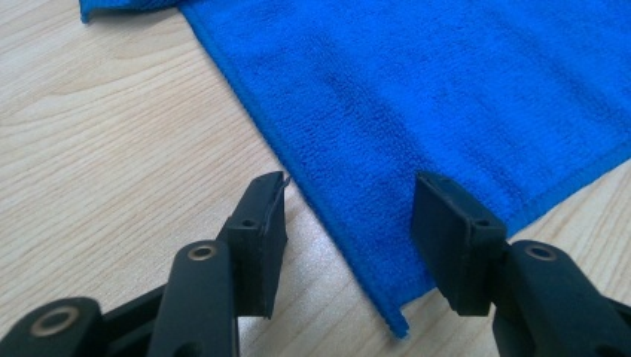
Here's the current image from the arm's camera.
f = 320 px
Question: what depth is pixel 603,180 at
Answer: Approximately 12.0 centimetres.

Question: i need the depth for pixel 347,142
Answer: Approximately 12.3 centimetres.

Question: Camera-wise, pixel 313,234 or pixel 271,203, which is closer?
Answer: Pixel 271,203.

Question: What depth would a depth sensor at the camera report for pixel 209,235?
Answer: Approximately 11.1 centimetres.

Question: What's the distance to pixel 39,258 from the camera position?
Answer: Approximately 10.9 centimetres.

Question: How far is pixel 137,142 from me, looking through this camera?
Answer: Approximately 12.7 centimetres.

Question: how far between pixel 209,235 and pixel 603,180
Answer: Approximately 14.6 centimetres.

